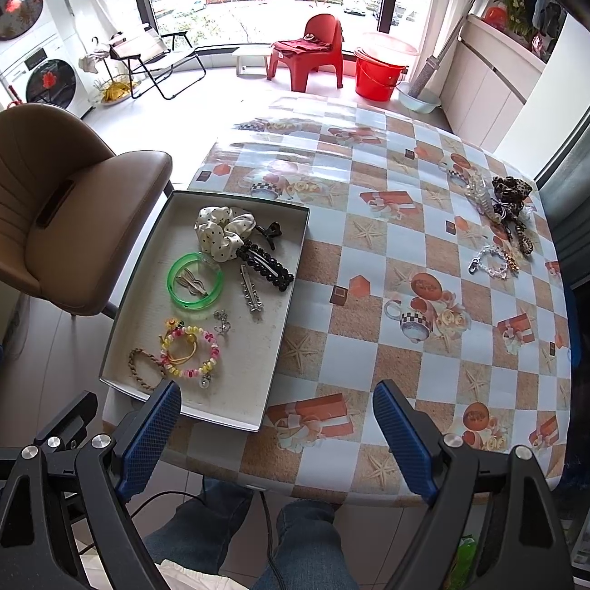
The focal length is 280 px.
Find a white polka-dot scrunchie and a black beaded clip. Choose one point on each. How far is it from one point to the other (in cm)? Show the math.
White polka-dot scrunchie: pixel (218, 232), depth: about 33.1 cm
Black beaded clip: pixel (249, 253), depth: about 35.4 cm
Gap in the image plane: about 4.2 cm
Depth gap = 35.4 - 33.1 = 2.3 cm
Straight-line distance = sqrt(gap in the image plane^2 + depth gap^2) = sqrt(4.2^2 + 2.3^2) = 4.8 cm
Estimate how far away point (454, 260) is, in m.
0.373
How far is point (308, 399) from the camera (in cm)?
31.8
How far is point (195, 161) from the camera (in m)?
1.193
